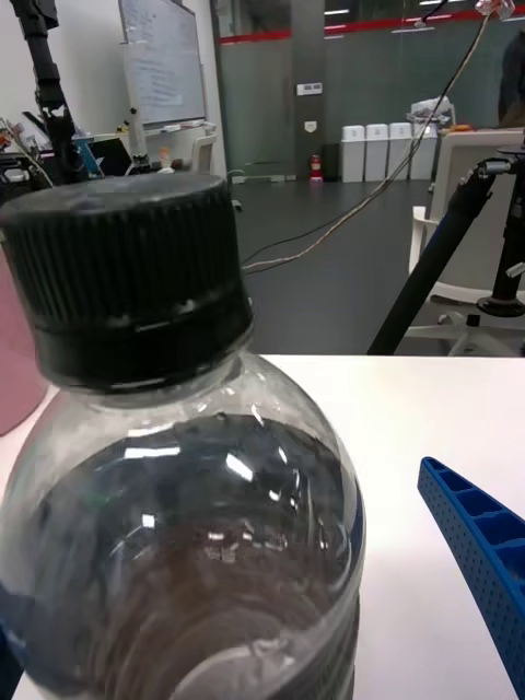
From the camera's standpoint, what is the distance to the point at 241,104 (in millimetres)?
5995

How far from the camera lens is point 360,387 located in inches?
12.93

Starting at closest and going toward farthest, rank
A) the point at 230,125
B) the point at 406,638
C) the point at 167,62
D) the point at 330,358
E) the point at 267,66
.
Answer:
1. the point at 406,638
2. the point at 330,358
3. the point at 167,62
4. the point at 267,66
5. the point at 230,125

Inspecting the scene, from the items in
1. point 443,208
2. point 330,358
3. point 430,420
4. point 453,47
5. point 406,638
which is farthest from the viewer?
point 453,47

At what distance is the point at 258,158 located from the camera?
629.3 cm

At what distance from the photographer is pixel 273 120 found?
5970 mm

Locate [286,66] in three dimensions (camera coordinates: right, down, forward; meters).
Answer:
(0.357, -3.805, 5.608)

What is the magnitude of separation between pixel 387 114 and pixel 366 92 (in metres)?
0.386

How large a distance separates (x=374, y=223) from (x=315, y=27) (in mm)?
3104

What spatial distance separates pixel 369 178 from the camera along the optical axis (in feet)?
18.994

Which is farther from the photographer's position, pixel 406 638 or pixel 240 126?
pixel 240 126

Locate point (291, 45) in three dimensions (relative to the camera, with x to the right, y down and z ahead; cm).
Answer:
(41.9, -397.7, 545.9)

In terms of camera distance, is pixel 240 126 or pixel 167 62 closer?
pixel 167 62

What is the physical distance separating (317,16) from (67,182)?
5.929m

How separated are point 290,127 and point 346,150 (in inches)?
35.53

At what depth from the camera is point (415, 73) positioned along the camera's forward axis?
5286 millimetres

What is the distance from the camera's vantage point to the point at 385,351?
726 millimetres

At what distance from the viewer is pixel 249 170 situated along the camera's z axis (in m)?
6.415

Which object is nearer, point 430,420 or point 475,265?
point 430,420

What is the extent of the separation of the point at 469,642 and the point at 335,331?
6.786 feet

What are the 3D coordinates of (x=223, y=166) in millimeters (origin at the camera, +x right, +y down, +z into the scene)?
(-505, -2677, 6120)

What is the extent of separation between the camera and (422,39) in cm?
511.6

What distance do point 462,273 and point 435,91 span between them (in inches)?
200.89
